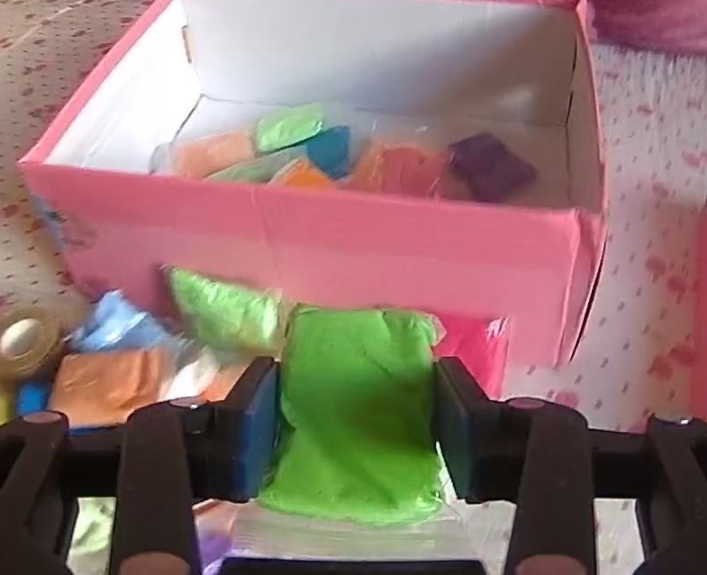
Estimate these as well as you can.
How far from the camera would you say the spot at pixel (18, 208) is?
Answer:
44.6 cm
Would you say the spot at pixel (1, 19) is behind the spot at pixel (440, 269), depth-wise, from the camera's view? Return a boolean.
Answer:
true
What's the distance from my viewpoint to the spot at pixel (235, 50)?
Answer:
45.8 cm
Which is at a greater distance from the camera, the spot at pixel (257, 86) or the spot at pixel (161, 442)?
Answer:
the spot at pixel (257, 86)
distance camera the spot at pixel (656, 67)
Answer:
50.2 cm
